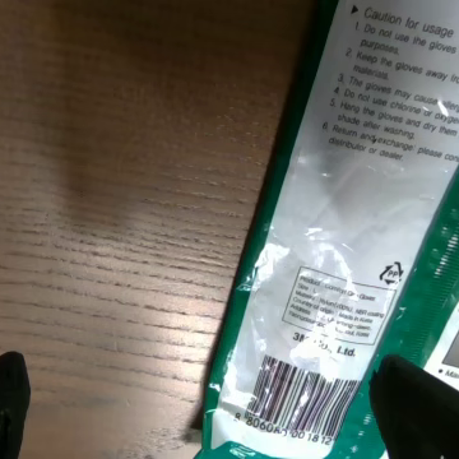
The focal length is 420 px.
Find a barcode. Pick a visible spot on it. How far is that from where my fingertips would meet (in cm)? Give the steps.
Where the fingertips would meet: pixel (193, 376), depth ≈ 9.5 cm
Barcode: pixel (301, 402), depth ≈ 15.2 cm
Ahead = object depth - fingertip depth = 15.2 - 9.5 = 5.7 cm
Right of the fingertips ≈ 3.9 cm
Down from the fingertips ≈ 3.0 cm
Straight-line distance = sqrt(ahead^2 + right^2 + down^2) = sqrt(5.7^2 + 3.9^2 + 3.0^2) = 7.5 cm
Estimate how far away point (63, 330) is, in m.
0.153
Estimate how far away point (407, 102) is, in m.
0.117
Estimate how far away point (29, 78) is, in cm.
12.3
